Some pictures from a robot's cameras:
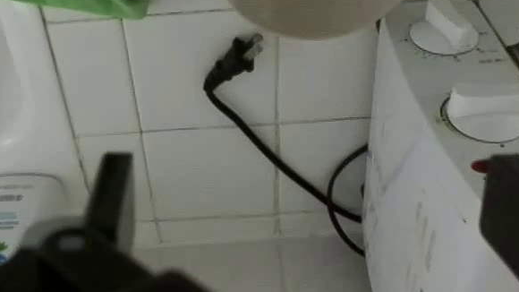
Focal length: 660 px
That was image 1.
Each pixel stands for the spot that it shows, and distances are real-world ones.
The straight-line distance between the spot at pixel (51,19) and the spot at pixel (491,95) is 0.295 m.
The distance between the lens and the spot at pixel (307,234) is 0.639 m.
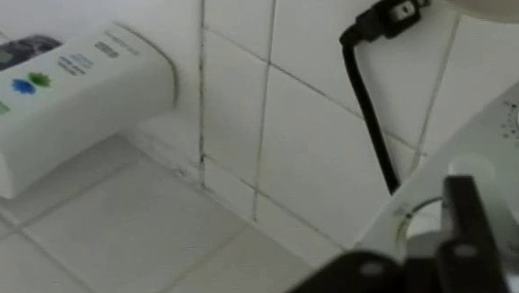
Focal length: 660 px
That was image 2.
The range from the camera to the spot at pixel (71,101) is 0.443 m.
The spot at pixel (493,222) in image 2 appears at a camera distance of 0.155 m.
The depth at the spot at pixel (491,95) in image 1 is 0.348 m.
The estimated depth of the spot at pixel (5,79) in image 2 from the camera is 0.445 m.
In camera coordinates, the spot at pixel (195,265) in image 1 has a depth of 0.618 m.
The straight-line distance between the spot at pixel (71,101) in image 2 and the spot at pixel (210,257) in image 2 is 0.139 m.
